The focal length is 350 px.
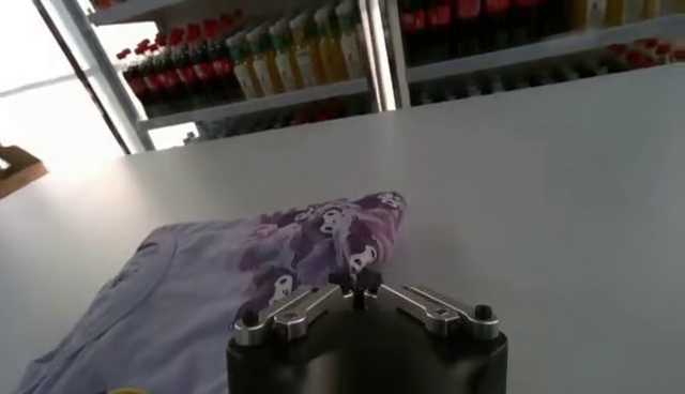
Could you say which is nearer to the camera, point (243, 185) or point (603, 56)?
point (243, 185)

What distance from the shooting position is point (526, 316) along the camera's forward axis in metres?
0.219

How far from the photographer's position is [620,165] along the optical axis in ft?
1.039

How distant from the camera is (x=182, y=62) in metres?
1.145

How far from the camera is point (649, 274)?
222 mm

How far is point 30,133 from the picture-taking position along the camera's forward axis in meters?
2.203

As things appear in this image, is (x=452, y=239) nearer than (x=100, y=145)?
Yes

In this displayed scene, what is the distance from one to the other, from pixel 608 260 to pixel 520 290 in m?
0.064

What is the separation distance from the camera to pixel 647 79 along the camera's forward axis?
448 millimetres

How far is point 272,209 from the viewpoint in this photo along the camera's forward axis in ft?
1.284

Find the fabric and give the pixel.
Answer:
(215, 289)

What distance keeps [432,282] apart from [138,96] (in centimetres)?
135.5

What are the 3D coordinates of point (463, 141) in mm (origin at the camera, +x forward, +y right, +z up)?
(422, 142, 68)

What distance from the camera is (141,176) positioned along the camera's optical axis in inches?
22.95

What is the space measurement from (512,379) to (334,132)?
430 millimetres

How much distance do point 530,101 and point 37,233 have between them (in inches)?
27.73

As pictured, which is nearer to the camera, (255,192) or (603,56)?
(255,192)

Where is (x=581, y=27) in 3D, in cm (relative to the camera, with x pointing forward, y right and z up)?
(88.0, 59.6, 43.3)
